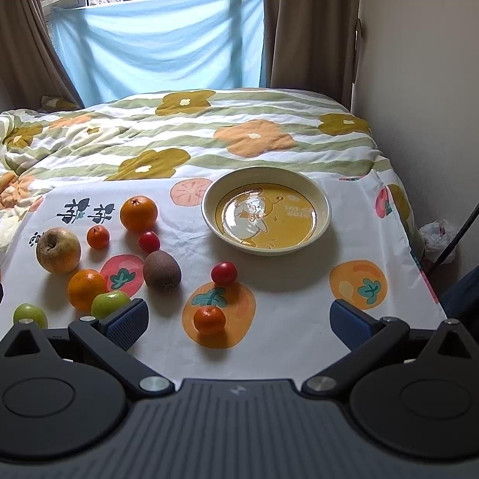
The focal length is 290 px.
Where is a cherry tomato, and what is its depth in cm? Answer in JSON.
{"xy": [225, 272], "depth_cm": 36.2}
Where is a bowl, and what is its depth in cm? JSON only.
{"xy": [263, 210], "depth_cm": 46.3}
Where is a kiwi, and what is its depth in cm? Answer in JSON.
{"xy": [161, 270], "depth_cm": 35.2}
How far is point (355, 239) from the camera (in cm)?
42.4
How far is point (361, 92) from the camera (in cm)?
129.2
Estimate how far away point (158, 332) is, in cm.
32.7
